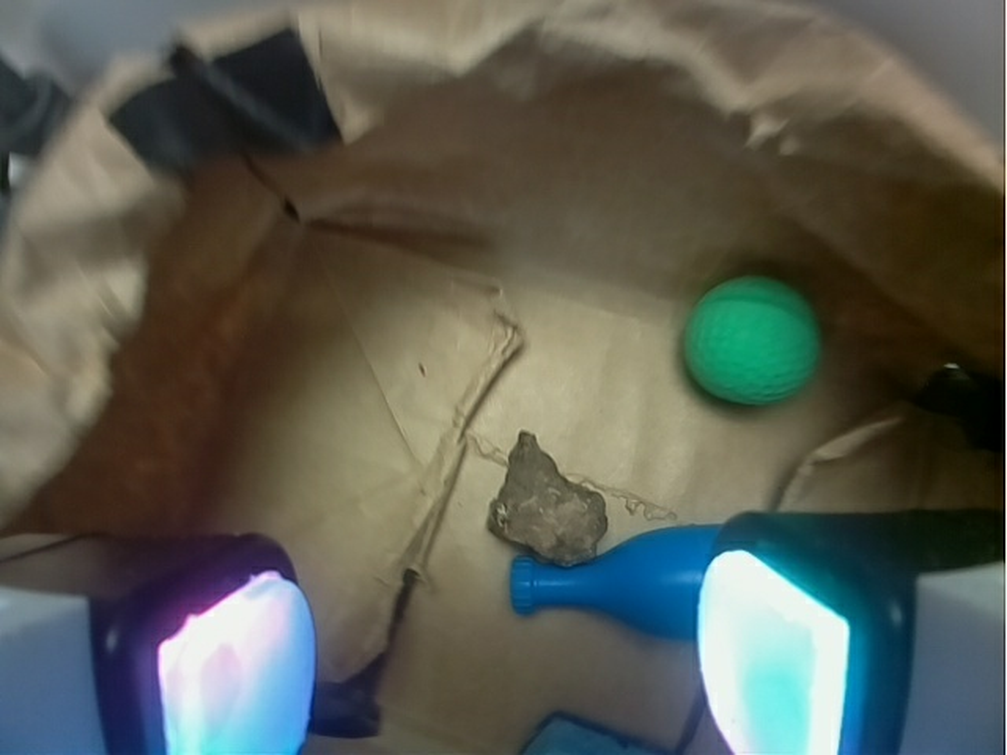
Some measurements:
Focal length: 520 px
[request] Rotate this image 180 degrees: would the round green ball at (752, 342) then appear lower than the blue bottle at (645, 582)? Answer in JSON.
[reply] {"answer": "yes"}
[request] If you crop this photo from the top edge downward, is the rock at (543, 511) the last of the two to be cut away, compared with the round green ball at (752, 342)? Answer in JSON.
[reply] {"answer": "yes"}
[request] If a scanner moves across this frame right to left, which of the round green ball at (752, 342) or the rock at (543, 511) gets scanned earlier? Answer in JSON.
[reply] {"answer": "the round green ball"}
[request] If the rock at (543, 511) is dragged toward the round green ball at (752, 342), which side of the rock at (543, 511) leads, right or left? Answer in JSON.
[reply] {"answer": "right"}
